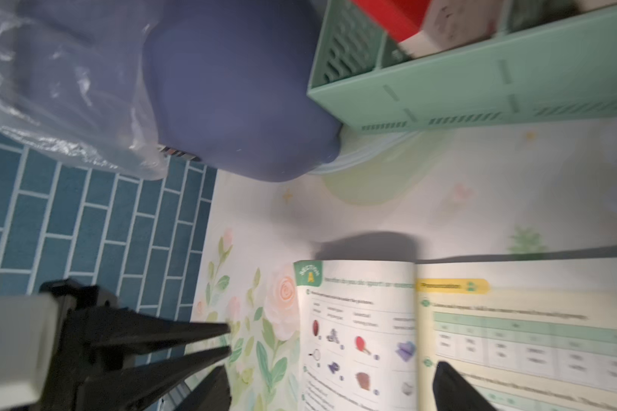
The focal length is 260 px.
Relative to the gripper, where exactly is the mint green file organiser @ 597,64: left/right, above/below, ahead/behind, in centimeters? Roughly is fine. Spell it out. Fourteen centimetres right, ten centimetres up and nine centimetres forward
Forward gap along the approach axis between gripper tips and the textbook page @ 357,298, in centimeters? Roughly is fine. Spell it out. Twelve centimetres
In this image, is the book @ 554,334 less than 7.7 centimetres from the tips of the fingers? No
Verify: TCP axis passes within 5 centimetres of the textbook page @ 357,298. No
